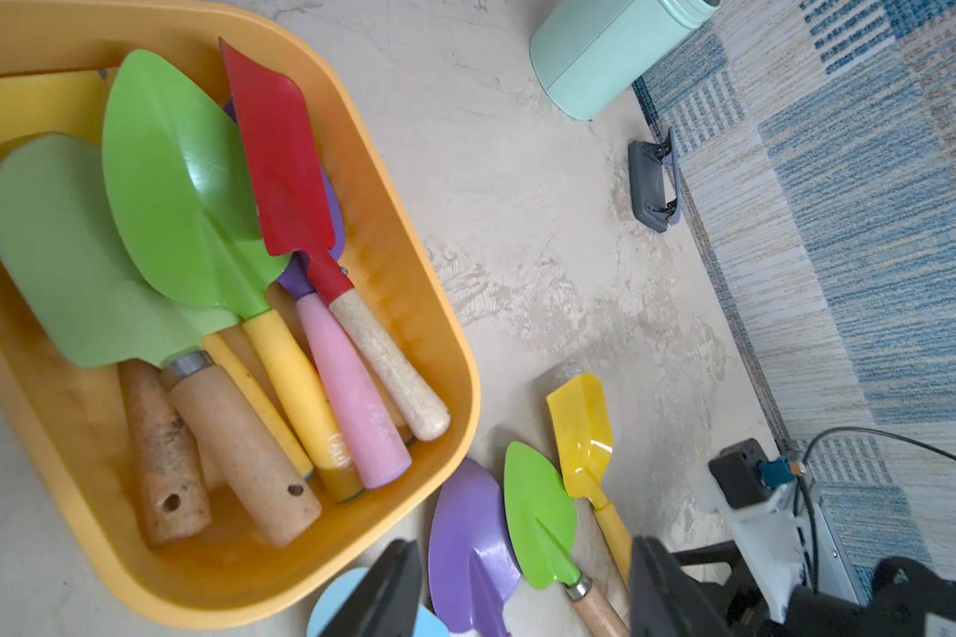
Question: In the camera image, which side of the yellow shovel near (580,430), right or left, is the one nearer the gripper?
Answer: left

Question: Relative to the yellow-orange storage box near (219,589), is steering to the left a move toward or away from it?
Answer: toward

